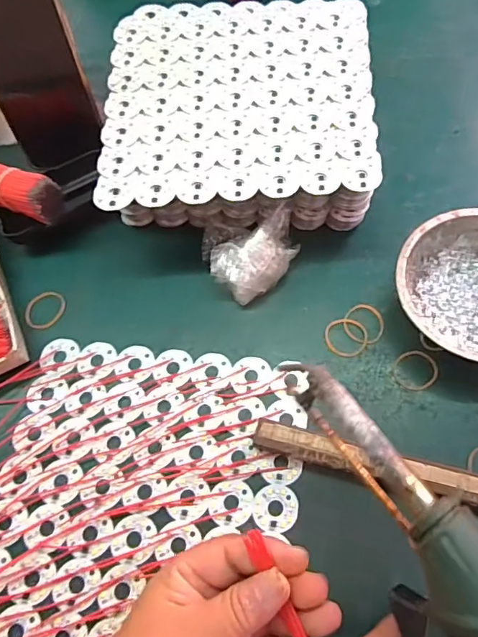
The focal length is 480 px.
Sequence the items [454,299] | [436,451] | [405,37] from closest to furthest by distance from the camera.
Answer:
[436,451] < [454,299] < [405,37]

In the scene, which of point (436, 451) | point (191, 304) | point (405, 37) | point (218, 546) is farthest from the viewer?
point (405, 37)

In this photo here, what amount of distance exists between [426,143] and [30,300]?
1.252ft

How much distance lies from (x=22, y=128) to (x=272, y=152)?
22.0 centimetres

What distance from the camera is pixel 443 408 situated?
1.105 ft

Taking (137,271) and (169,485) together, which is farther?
(137,271)

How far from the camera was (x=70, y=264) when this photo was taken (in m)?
0.439

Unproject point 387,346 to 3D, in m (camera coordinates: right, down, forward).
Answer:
(0.117, 0.022, 0.365)

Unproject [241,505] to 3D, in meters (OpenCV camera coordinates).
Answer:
(0.003, 0.128, 0.327)

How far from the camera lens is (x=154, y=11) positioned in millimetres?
466

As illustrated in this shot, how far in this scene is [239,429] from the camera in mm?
350

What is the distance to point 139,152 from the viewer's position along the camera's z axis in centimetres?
38.7

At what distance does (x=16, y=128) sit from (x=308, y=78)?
0.250 meters

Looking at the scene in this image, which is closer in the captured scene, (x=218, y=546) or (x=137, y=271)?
(x=218, y=546)

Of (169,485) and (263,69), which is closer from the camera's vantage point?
(169,485)

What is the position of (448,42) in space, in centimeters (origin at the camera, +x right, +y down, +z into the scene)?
(22.2, -29.0, 49.5)

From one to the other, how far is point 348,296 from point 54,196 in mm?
254

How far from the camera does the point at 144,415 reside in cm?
36.5

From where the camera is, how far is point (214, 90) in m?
0.409

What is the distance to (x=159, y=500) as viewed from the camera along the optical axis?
1.101 feet

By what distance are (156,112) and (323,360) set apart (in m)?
0.241

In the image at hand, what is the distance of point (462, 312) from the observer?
0.361 meters

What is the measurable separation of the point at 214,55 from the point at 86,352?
275 mm
